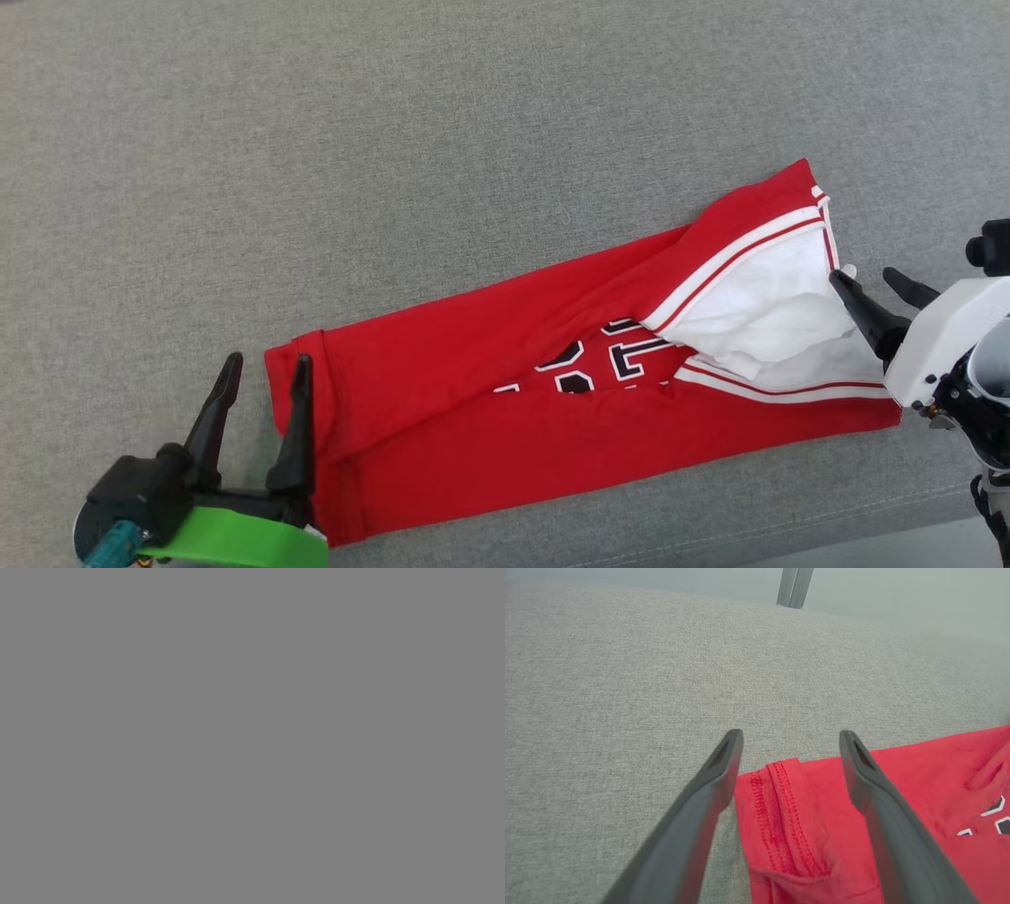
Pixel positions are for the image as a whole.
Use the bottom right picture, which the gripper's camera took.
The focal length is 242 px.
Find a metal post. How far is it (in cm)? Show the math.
Position in the image: (797, 579)
Endpoints: (781, 577), (810, 582)
Apparent size = √((810 − 781)² + (582 − 577)²) = 29 px
Actual size ≈ 7.5 cm
Distance = focal length × actual size / apparent size = 242 × 7.5 / 29 = 62.6 cm
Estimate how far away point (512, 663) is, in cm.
18.0
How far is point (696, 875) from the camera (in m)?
0.065
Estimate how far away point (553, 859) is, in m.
0.115
